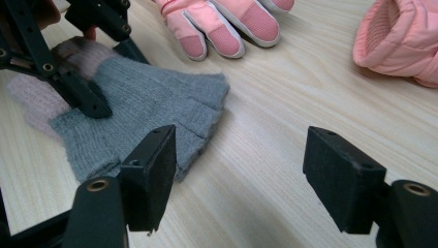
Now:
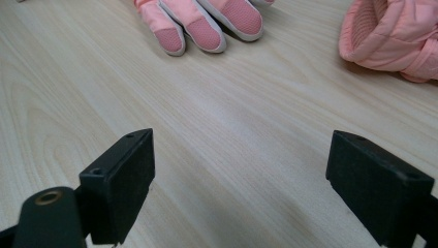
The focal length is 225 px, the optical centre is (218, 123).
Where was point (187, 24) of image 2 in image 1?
[209, 32]
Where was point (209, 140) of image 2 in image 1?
[227, 138]
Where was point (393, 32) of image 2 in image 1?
[404, 40]
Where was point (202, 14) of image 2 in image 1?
[223, 23]
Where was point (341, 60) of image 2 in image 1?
[355, 65]
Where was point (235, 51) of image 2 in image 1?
[252, 56]
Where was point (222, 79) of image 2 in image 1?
[240, 82]
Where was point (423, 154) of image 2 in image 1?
[432, 157]
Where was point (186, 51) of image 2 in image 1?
[207, 56]
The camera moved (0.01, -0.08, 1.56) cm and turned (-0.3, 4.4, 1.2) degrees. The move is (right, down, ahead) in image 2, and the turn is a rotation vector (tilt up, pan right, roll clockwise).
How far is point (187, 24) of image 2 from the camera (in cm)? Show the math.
Same point in image 1: (209, 32)
Lens distortion: small
With the camera's turn undone = (209, 32) rotated by (0.3, -4.4, -1.2) degrees = (190, 30)
Parallax in y = 30 − 24 = 6 px, too small to triangulate
Depth ≈ 19.0 cm
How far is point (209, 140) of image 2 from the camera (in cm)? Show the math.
Same point in image 1: (227, 138)
Lens distortion: small
With the camera's turn undone = (227, 138) rotated by (0.3, -4.4, -1.2) degrees = (210, 137)
Parallax in y = 137 − 140 = -3 px, too small to triangulate
Depth ≈ 15.2 cm
